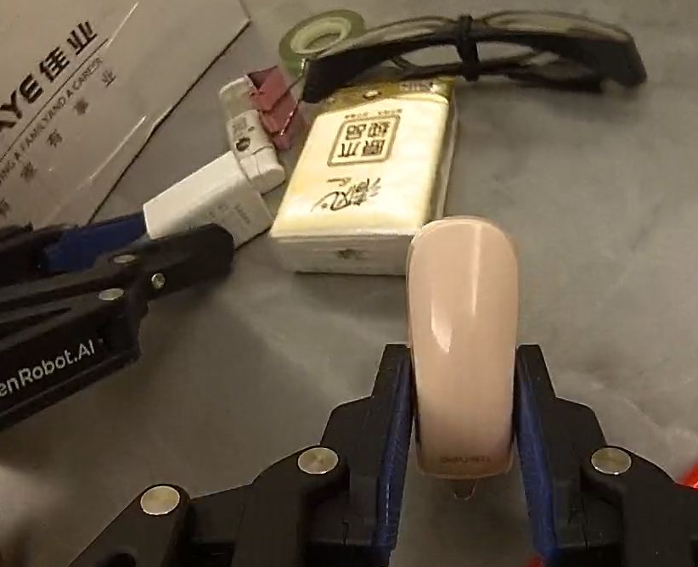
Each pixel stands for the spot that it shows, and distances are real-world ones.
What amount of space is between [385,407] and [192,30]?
0.257 meters

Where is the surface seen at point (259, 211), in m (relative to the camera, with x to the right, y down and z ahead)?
(-0.034, -0.026, 0.192)

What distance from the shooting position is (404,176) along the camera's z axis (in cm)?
15.9

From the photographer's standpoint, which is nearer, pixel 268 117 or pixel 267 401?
pixel 267 401

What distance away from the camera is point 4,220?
0.203 meters

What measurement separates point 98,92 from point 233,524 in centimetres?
22.7

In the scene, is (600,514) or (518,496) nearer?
(600,514)

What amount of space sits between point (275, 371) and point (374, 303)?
4.0 cm

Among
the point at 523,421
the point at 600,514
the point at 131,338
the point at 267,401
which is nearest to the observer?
the point at 600,514

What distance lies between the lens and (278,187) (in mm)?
213

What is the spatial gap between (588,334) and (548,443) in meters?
0.070

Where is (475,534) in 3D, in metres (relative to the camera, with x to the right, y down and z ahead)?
(0.030, 0.068, 0.125)

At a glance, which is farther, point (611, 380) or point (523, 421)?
point (611, 380)

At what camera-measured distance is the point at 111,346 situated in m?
0.116

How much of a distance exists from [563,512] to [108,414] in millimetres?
172

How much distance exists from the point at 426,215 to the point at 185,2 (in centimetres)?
20.5

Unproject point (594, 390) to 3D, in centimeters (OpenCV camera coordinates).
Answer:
(6.7, 3.1, 13.3)

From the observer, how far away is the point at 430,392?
104 mm

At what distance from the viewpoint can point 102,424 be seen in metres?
0.184

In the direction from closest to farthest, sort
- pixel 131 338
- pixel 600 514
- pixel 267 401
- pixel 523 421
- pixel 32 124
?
pixel 600 514, pixel 523 421, pixel 131 338, pixel 267 401, pixel 32 124

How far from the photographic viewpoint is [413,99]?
0.583 ft

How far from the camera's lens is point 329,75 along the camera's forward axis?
0.646 ft

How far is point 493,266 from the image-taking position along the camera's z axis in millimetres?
106
